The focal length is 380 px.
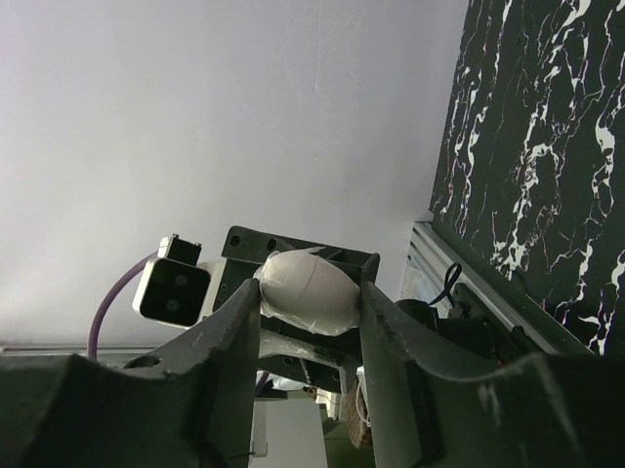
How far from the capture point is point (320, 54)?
0.602 m

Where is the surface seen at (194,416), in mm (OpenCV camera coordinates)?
(-19, 28, 59)

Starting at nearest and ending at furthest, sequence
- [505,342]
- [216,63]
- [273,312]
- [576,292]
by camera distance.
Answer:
[273,312], [576,292], [505,342], [216,63]

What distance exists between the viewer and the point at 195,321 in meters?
0.265

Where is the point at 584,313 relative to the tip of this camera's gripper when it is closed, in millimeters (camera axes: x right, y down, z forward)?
(244, 49, 192)

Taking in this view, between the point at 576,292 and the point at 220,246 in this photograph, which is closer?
the point at 576,292

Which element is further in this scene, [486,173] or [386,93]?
[386,93]

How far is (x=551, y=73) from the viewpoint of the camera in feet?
1.271

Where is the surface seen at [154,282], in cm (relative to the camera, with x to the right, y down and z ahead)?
(-10.7, 2.9, 25.3)

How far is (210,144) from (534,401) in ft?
2.168

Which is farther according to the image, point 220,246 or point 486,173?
point 220,246

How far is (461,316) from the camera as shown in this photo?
544mm

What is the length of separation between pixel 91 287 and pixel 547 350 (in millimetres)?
743

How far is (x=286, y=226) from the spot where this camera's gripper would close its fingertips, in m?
0.574

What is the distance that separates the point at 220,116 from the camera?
24.56 inches

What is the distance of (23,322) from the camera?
732 millimetres

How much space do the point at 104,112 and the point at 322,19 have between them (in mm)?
369

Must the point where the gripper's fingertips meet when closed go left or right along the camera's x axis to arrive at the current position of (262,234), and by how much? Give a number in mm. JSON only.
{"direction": "left", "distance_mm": 32}

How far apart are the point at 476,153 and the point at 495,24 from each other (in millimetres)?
163

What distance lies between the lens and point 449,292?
1.775ft

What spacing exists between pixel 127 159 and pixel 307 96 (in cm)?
31.6

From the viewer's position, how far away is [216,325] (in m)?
0.097

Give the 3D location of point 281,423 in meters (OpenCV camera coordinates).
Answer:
(-0.225, 1.205, 2.469)

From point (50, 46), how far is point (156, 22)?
156mm

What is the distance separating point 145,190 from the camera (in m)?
0.657

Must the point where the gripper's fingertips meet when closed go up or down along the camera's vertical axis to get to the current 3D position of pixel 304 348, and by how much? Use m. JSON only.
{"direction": "down", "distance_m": 0.032}

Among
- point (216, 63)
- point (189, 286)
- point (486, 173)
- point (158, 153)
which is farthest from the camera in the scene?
point (158, 153)
